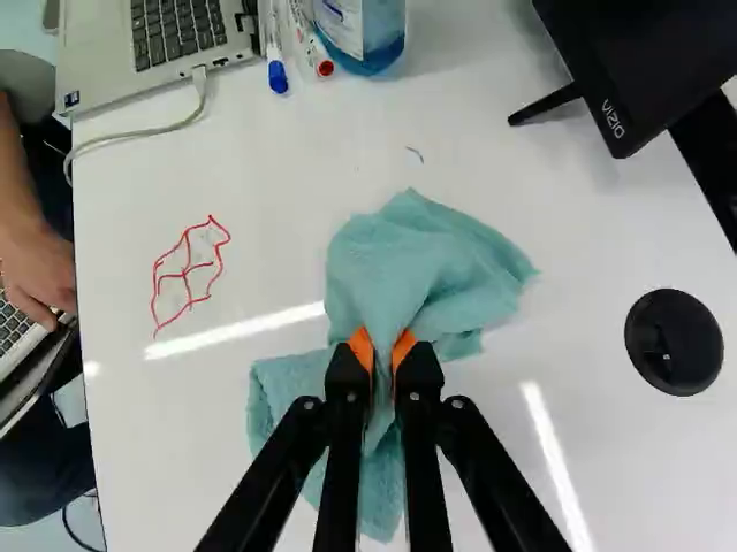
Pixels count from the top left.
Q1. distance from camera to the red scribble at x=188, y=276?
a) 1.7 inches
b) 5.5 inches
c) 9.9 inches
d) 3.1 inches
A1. c

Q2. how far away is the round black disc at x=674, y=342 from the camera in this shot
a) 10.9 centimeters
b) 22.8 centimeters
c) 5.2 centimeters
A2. b

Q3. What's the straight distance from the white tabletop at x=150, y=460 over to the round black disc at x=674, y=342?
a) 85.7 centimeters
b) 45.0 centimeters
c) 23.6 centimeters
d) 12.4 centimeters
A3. b

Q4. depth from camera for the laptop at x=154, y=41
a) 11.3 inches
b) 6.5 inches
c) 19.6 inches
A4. a

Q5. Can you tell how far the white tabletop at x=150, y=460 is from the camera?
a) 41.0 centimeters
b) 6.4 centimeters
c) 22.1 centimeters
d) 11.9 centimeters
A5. c

